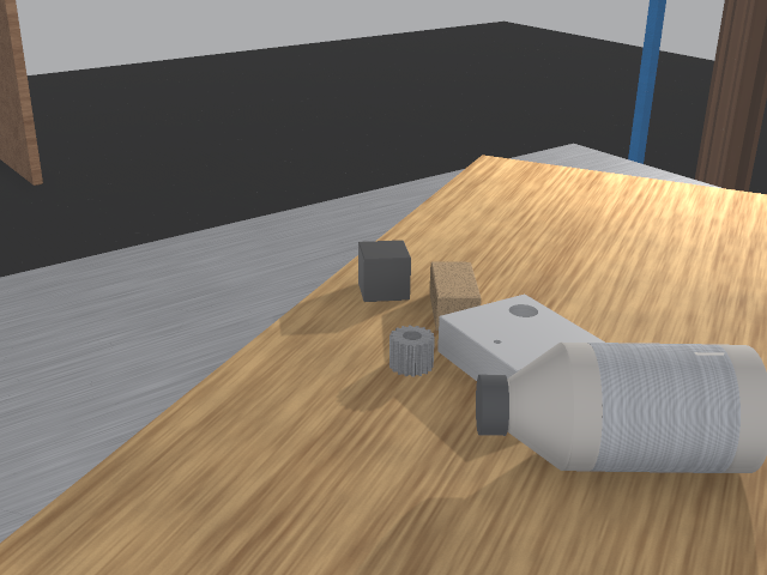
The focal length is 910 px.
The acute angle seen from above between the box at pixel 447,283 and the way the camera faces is 2°.
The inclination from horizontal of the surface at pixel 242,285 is 0°.
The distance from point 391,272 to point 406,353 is 102 millimetres.
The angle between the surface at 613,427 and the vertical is 15°.
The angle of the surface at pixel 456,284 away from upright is 90°.
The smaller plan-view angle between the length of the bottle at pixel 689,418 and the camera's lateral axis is 0°.
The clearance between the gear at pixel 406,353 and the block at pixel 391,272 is 76 millimetres.
